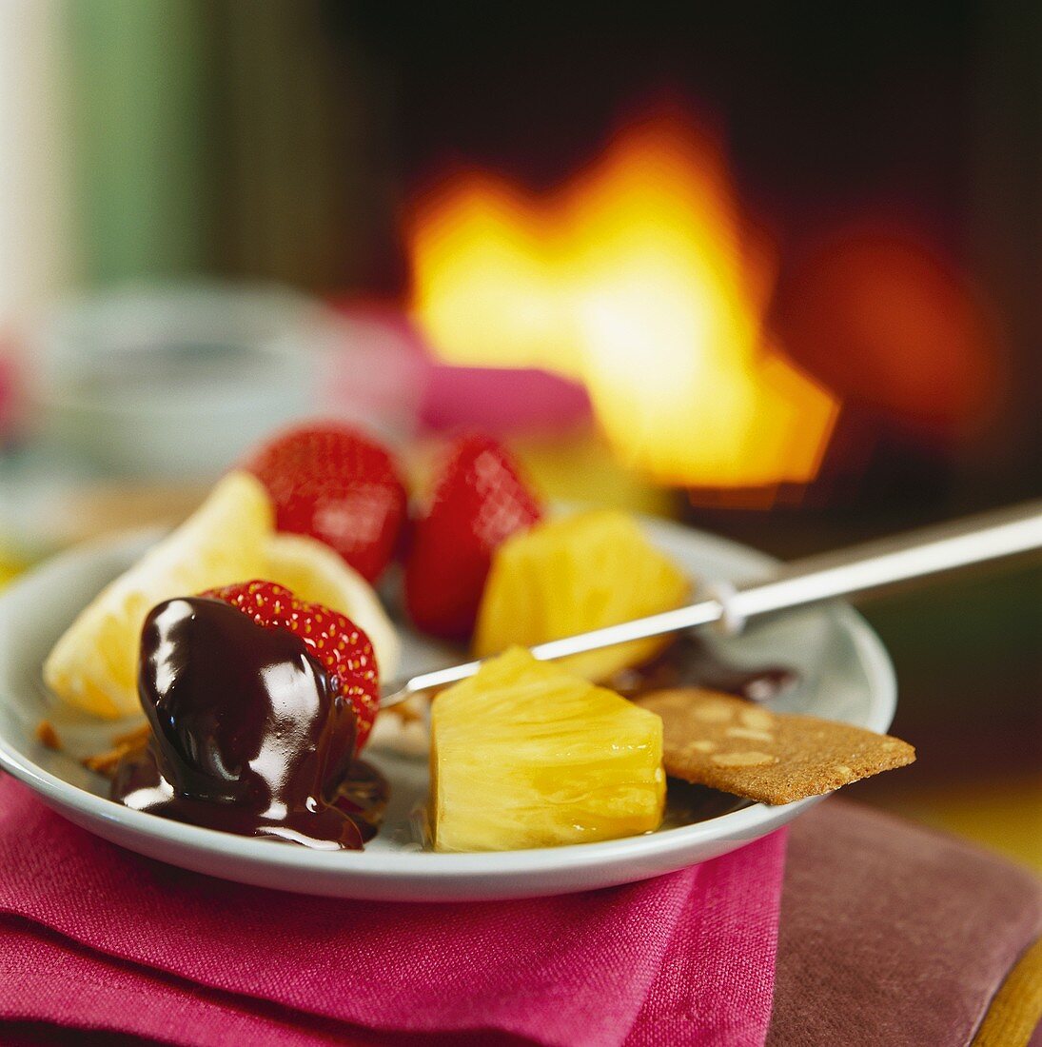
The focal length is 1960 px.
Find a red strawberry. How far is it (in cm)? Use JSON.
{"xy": [464, 536], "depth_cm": 38.0}
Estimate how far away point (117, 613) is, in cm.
33.2
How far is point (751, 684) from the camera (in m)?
0.353
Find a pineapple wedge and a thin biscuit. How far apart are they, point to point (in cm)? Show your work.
Pineapple wedge: pixel (540, 760), depth ≈ 28.7 cm
Thin biscuit: pixel (768, 754), depth ≈ 30.1 cm
Gap in the image plane ≈ 3.5 cm
Depth gap = 30.1 - 28.7 = 1.4 cm
Distance = √(gap in the image plane² + depth gap²) = √(3.5² + 1.4²) = 3.8 cm
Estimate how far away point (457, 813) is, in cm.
28.6
